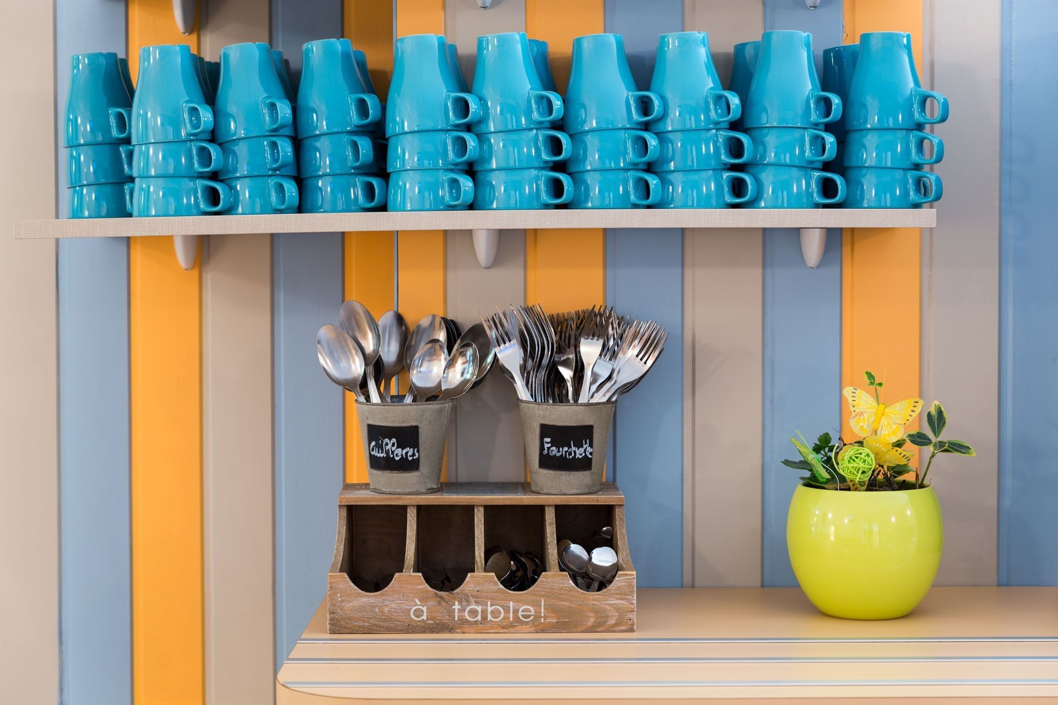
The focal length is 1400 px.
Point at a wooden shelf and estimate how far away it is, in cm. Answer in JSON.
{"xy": [465, 221], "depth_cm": 157.5}
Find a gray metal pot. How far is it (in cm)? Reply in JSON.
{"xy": [566, 445], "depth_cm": 160.5}
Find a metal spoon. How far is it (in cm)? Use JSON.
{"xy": [363, 339], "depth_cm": 166.3}
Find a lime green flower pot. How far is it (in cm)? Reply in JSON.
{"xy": [864, 549], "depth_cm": 155.2}
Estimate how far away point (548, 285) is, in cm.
172.4
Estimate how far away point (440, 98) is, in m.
1.591
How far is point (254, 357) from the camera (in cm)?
186.1
